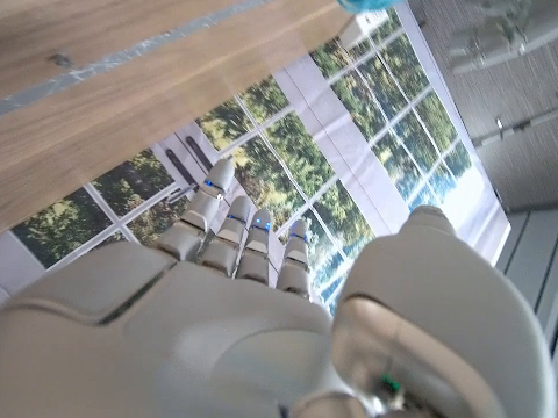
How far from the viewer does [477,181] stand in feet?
3.03

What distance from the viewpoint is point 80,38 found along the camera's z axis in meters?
0.21

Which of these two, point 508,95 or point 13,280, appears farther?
point 508,95

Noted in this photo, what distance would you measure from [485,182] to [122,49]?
115.4 cm

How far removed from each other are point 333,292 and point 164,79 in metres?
0.52

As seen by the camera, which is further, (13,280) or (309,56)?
(309,56)

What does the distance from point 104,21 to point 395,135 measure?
2.513 feet

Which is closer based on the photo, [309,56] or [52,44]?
[52,44]

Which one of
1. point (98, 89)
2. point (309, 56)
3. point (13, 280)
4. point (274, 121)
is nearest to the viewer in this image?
point (98, 89)

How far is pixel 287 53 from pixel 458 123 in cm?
70.4

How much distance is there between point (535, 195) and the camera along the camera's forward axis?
5.580 feet

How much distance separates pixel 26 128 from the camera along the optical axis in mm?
246

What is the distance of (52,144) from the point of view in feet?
0.96

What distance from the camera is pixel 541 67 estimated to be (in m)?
1.41

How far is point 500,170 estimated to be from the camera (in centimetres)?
177.6

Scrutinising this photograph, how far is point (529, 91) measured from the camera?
4.885 feet

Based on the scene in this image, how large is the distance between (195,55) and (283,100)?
0.33 metres

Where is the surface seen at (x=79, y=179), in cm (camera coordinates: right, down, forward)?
(-30.8, -4.2, 41.3)

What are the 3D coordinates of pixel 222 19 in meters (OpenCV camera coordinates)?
(-0.064, -0.202, 0.307)

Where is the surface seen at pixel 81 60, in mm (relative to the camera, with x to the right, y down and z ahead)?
(-163, -113, 224)

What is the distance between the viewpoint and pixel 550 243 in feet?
4.92

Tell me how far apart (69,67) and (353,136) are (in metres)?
0.63

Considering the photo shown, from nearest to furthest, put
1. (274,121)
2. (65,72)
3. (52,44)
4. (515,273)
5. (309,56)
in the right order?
1. (52,44)
2. (65,72)
3. (274,121)
4. (309,56)
5. (515,273)
